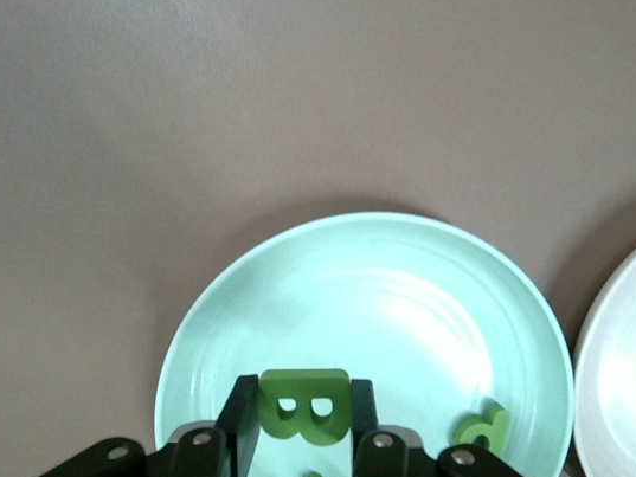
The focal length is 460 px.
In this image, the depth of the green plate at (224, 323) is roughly 0.217 m.
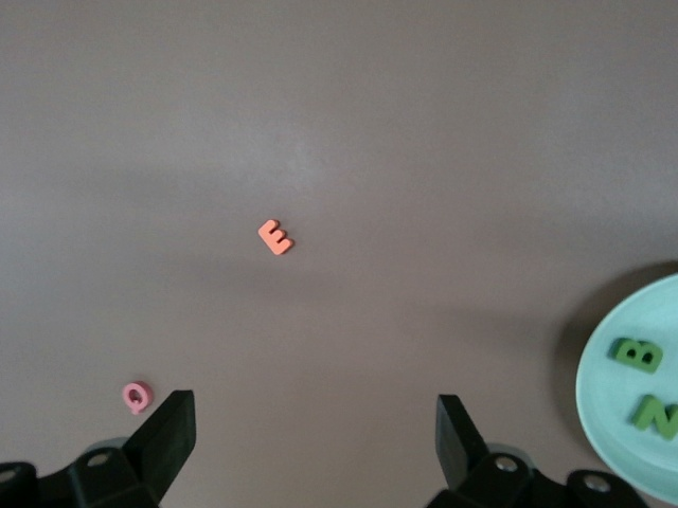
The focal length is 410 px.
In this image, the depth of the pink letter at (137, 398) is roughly 0.472 m.
